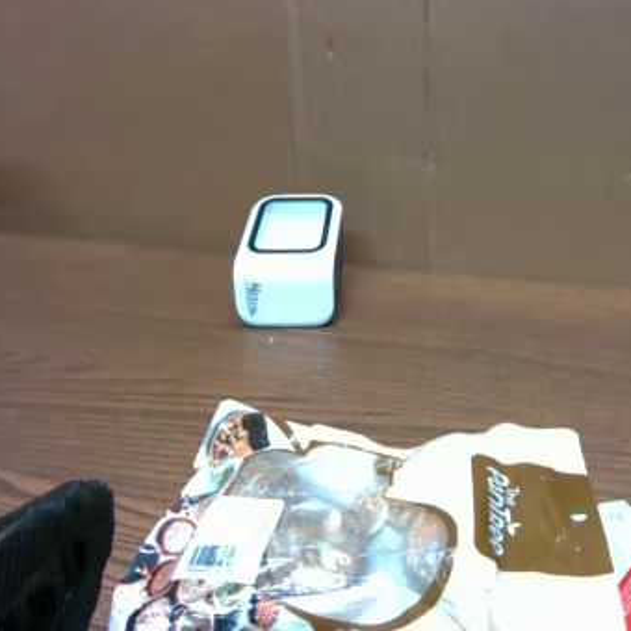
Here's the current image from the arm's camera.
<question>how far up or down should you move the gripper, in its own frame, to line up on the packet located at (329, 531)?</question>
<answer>15.6 centimetres down</answer>
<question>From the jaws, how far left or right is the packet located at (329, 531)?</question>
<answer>3.6 centimetres left</answer>
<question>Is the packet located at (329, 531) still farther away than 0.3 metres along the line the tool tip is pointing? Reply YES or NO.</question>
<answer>NO</answer>
